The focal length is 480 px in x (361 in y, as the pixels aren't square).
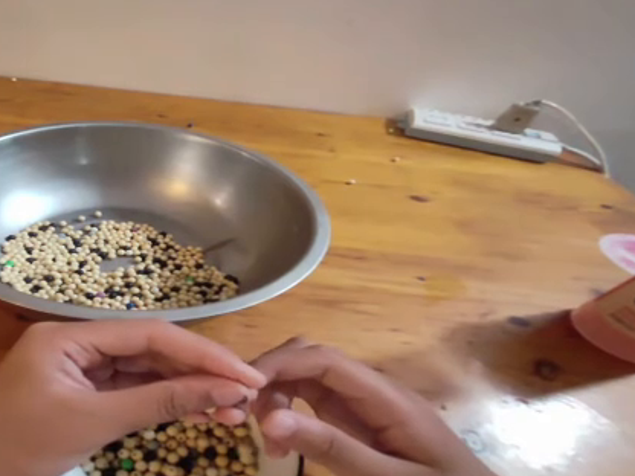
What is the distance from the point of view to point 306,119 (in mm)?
658

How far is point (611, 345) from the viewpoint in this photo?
0.424 m

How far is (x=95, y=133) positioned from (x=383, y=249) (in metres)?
0.267

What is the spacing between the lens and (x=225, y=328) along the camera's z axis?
31.3cm

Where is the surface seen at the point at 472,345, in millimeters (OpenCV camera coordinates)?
(94, 96, 384)

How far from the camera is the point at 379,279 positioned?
413 millimetres

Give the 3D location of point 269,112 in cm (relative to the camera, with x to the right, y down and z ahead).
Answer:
(-6.3, -21.8, 64.7)

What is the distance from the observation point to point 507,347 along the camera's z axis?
396 mm

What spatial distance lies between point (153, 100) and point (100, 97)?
0.069 meters

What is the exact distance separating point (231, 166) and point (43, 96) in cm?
36.4

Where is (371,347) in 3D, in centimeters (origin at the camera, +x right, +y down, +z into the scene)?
(3.0, 9.4, 34.6)

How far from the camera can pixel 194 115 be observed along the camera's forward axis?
58.0cm

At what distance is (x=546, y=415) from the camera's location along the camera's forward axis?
0.353 m

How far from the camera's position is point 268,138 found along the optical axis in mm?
588

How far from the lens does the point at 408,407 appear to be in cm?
20.1

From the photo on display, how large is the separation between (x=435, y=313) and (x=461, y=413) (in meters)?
0.095

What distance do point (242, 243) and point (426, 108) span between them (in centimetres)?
45.8
